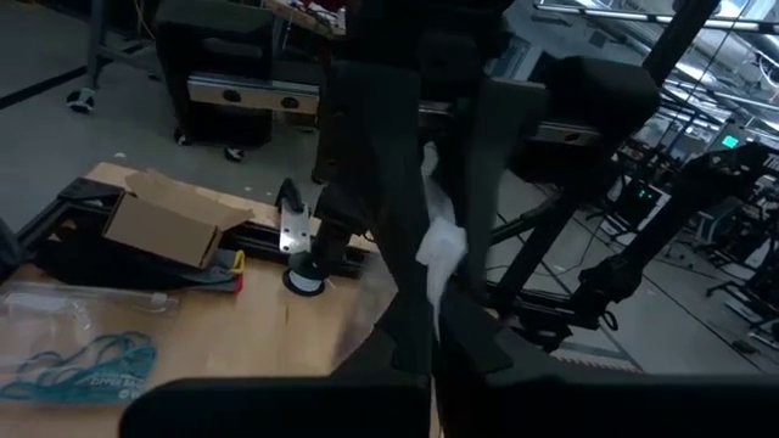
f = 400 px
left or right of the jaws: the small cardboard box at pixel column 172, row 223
left
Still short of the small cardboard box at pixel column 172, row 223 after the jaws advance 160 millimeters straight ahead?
yes
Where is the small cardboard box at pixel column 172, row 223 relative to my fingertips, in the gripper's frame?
255 millimeters to the left, then 93 millimeters down, then 310 millimeters forward
